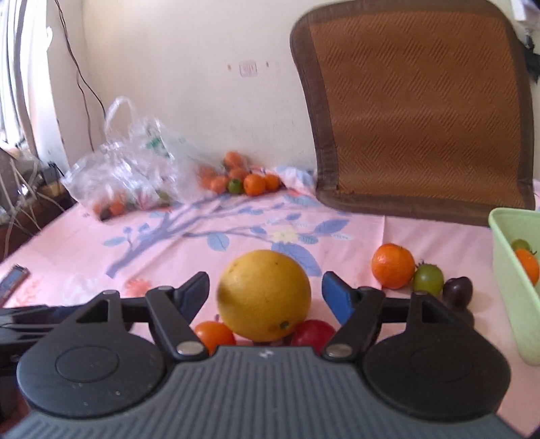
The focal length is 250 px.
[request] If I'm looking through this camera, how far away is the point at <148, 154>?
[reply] Somewhere near 442mm.
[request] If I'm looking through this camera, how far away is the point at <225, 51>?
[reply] Somewhere near 391mm.
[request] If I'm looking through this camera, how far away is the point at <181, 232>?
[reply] Somewhere near 323mm.
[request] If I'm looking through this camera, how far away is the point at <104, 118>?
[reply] Somewhere near 633mm.
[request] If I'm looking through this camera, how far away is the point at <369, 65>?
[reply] Somewhere near 295mm.
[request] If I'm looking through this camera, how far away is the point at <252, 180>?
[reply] Somewhere near 408mm.
